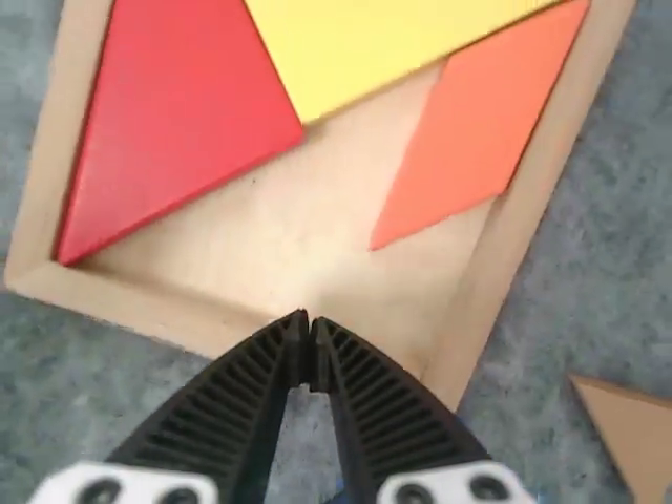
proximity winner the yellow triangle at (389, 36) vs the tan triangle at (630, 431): the yellow triangle
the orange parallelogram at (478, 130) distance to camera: 0.12 meters
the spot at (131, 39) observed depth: 0.11 meters
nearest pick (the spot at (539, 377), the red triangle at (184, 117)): the red triangle at (184, 117)
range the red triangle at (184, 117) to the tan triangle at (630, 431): 0.14 meters
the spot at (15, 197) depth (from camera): 0.12 meters
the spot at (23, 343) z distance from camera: 0.13 meters
